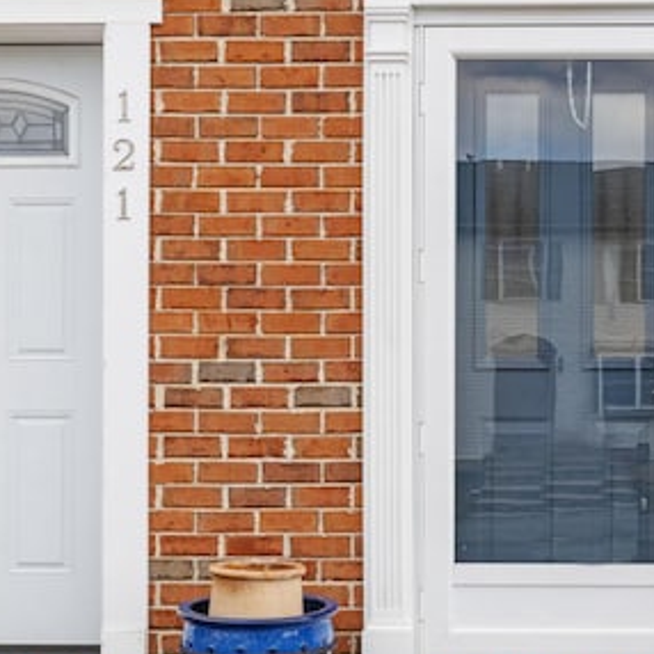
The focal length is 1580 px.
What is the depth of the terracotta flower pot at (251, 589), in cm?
451.6
